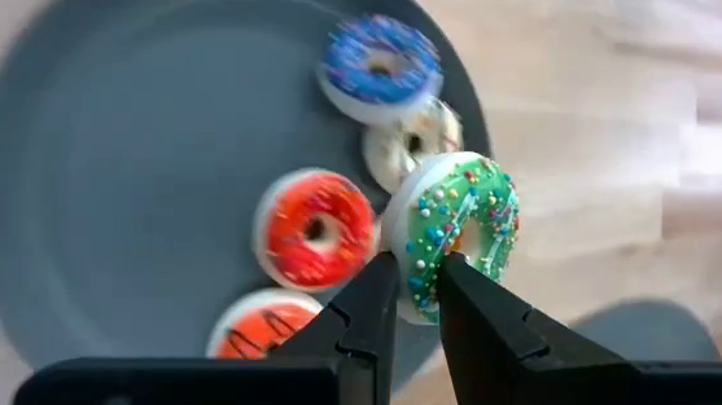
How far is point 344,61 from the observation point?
0.561 ft

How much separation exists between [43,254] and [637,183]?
13.66 inches

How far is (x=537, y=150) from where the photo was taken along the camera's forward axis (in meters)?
0.251

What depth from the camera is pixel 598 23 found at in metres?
0.269

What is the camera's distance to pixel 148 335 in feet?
0.532

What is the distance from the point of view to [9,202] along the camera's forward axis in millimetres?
140

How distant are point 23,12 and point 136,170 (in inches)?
2.41

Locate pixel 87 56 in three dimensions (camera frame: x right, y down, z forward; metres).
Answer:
(-0.093, -0.050, 0.147)

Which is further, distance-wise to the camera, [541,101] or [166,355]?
[541,101]

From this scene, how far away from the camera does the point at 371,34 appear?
176 millimetres

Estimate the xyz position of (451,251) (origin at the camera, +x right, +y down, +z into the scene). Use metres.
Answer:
(0.023, 0.012, 0.103)

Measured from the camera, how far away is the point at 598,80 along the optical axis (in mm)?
272

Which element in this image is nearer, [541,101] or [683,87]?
[541,101]

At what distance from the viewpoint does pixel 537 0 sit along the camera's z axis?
0.801ft

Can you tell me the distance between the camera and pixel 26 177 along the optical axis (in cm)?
14.3

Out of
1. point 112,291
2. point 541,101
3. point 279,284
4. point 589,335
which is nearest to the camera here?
point 112,291

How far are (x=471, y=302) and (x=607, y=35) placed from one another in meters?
0.280

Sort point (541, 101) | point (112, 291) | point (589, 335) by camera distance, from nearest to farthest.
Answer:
point (112, 291)
point (541, 101)
point (589, 335)

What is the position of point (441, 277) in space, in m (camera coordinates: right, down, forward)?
(0.018, 0.017, 0.093)

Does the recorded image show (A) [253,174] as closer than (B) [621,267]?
Yes

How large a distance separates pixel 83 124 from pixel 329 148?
0.300 feet

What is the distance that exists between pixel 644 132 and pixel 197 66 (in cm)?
30.3

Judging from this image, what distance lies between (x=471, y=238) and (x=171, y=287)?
118mm
